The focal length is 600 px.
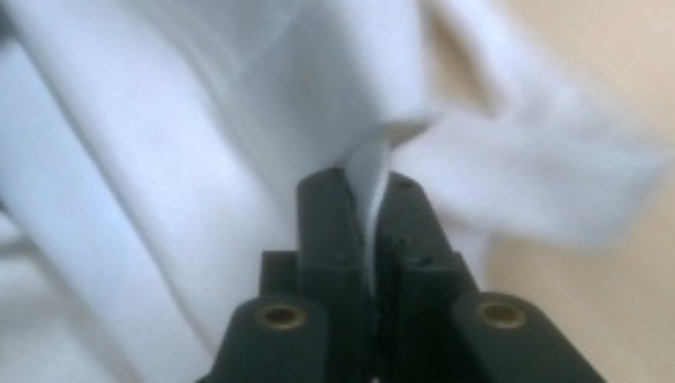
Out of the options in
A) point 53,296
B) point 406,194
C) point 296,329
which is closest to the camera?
point 296,329

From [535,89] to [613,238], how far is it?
55 mm

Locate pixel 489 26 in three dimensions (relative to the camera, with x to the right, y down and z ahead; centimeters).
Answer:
(5.2, -5.8, 21.1)

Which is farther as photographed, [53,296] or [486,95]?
[486,95]

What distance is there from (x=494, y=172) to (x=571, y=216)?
2.8 centimetres

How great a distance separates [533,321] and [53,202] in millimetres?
156

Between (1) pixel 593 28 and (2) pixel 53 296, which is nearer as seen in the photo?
(2) pixel 53 296

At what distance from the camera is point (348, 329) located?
84 millimetres

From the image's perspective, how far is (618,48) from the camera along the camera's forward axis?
0.732 ft

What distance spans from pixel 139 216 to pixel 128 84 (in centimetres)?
4.3

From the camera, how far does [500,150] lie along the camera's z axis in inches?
7.72

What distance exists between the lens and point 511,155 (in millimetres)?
196

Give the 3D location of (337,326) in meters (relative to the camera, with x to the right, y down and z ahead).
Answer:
(0.000, 0.019, 0.083)

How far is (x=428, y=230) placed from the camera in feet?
0.301

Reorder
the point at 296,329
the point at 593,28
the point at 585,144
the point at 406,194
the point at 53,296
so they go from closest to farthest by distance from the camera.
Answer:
the point at 296,329, the point at 406,194, the point at 53,296, the point at 585,144, the point at 593,28

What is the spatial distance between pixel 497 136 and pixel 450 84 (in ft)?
0.081

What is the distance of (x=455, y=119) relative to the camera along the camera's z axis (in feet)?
0.640

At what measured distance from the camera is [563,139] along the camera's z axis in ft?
0.667

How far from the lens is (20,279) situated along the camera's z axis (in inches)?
7.03

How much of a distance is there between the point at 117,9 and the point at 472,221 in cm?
13.5

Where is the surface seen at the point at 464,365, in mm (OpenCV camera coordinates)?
(15, 20, 71)

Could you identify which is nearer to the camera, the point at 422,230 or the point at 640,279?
the point at 422,230

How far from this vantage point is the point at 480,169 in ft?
0.631
